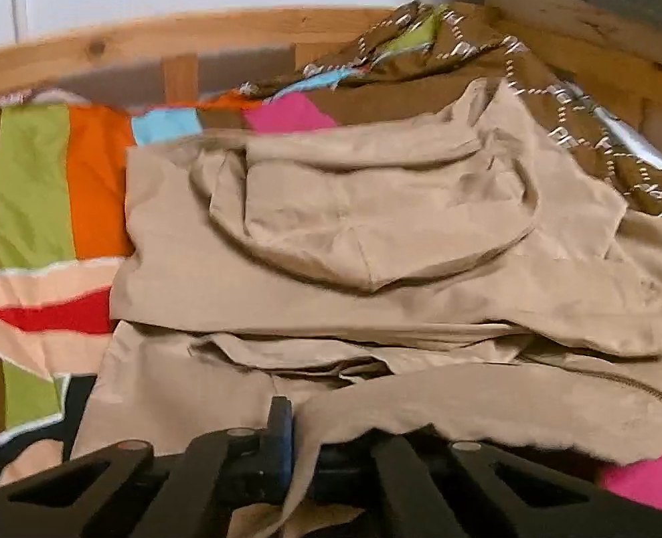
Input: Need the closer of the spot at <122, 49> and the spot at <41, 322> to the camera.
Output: I'd say the spot at <41, 322>.
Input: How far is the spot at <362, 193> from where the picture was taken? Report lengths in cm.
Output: It's about 44.4 cm away.
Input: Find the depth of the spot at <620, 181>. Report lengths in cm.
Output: 51.8 cm.
